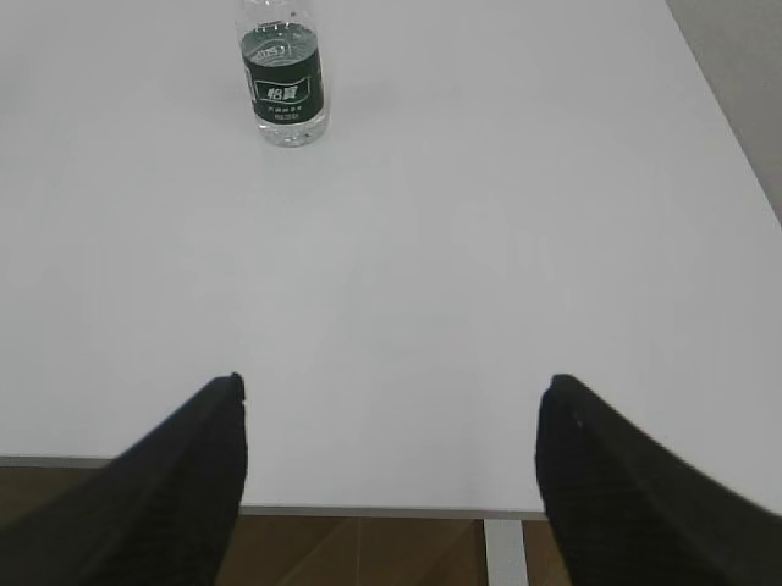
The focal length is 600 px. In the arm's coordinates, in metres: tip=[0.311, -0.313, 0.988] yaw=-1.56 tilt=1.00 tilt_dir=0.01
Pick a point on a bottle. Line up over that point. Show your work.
Bottle: pixel (284, 79)
Spot straight below the gripper: (376, 561)
Offset right in the image ≈ -0.071 m
Offset up in the image ≈ 0.334 m
Image right, in the arm's axes = (cos(yaw), sin(yaw)) = (cos(-1.56), sin(-1.56)) = (0.011, -1.000)
Image up, in the arm's axes = (-sin(yaw), cos(yaw)) = (1.000, 0.011)
Move = offset right × image right + offset up × image up = -0.071 × (0.011, -1.000) + 0.334 × (1.000, 0.011) = (0.333, 0.075) m
Goal = tip + move = (0.311, -0.313) + (0.333, 0.075) = (0.644, -0.238) m
Distance to move = √(0.333² + 0.075²) = 0.341 m
Lined up to begin with (within 0.02 m)? 0.341 ≥ 0.02, so no
